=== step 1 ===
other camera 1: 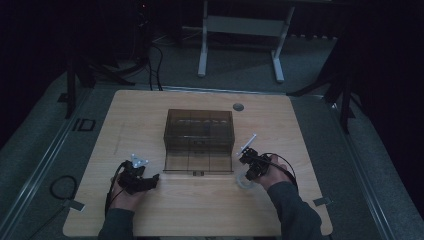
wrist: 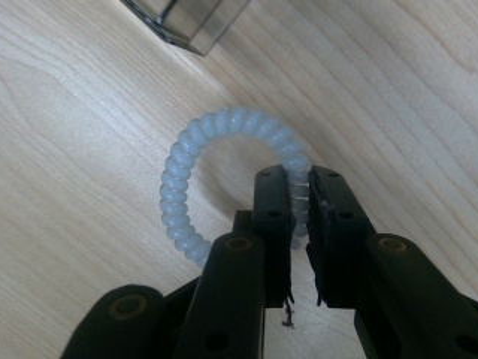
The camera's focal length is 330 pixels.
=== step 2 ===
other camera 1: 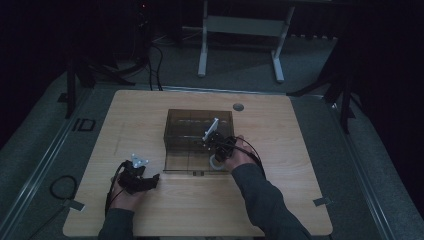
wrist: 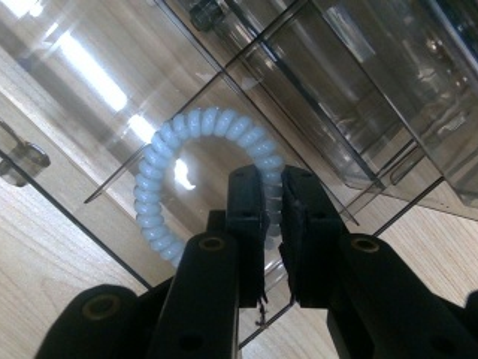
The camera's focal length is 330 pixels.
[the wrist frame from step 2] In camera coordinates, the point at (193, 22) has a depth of 134 mm.
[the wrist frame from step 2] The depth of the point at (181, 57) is 150 mm.
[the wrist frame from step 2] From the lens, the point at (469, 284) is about 195 mm away.
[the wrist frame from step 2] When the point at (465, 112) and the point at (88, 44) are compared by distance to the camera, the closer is the point at (465, 112).
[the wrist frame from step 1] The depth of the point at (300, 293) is 149 mm.
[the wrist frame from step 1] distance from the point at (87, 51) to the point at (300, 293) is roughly 139 mm
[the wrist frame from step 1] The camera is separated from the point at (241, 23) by 130 mm.
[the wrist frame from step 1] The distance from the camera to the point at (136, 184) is 144 mm.
